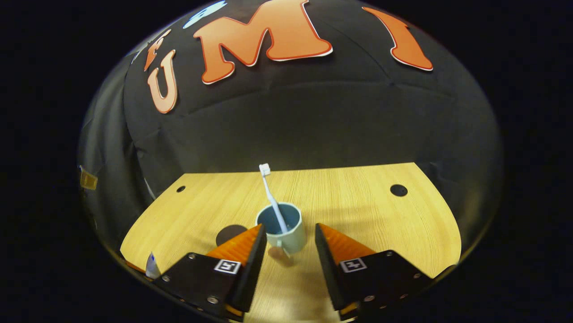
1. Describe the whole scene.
A fisheye view shows a light wood-grain table with a blue cup on it and a pale toothbrush standing in the cup. Two dark gripper fingers with orange parts and square black-and-white markers come in from the bottom. Behind the table is a dark fabric backdrop with large orange letters on it.
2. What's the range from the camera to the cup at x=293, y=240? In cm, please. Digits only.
18.4
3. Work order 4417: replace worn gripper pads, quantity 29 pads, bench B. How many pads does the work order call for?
29 pads
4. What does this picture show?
A gripper with two fingers reaches toward a blue cup holding a toothbrush on a light wooden table.
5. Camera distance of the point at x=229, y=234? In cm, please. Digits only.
27.5
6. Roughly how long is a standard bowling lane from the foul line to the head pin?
About 18 metres (60 feet)
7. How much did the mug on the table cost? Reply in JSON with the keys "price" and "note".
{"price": null, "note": "The photo doesn't show what the mug cost."}
